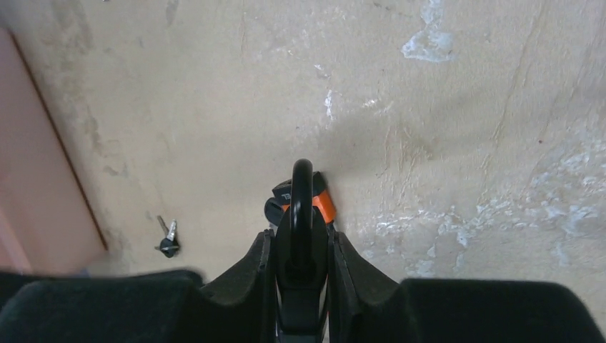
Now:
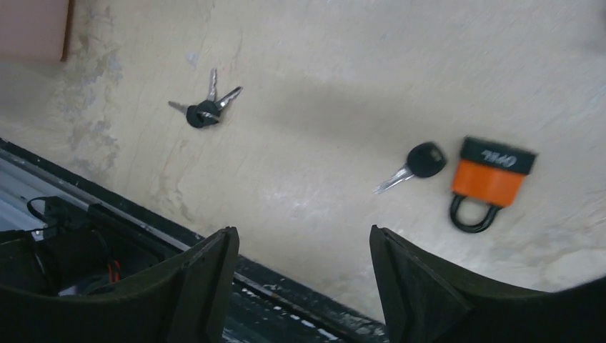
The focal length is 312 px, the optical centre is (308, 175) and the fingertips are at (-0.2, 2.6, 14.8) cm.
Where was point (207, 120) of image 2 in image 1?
[170, 251]
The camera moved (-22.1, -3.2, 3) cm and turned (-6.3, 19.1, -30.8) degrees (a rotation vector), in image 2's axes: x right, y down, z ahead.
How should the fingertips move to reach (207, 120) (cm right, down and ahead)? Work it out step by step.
In image 1: (170, 251)
Lens distortion: small
Corrected for the turn = (170, 251) rotated by (6.3, -19.1, 30.8) degrees = (7, 98)
Parallax in x = 7 - 207 = -200 px
Pixels from centre = 7 - 308 = -301 px
Depth = (focal length × move right - pixels from centre × move ahead) / parallax = (312 × (-22.1) - (-301) × 3) / (-200) = (-6895.2 - (-903)) / (-200) = -5992.2 / (-200) = 30.0 cm
Right of the camera = (x - centre x) × depth / focal length = (207 - 308) × 30.0 / 312 = -9.7 cm
Down from the camera = (y - centre y) × depth / focal length = (120 - 175) × 30.0 / 312 = -5.3 cm
Offset = (right, down, depth) - fingertips = (-9.7, -5.3, 30.0) - (-0.2, 2.6, 14.8) = (-9.5, -7.9, 15.2) cm
Between the fingers? no
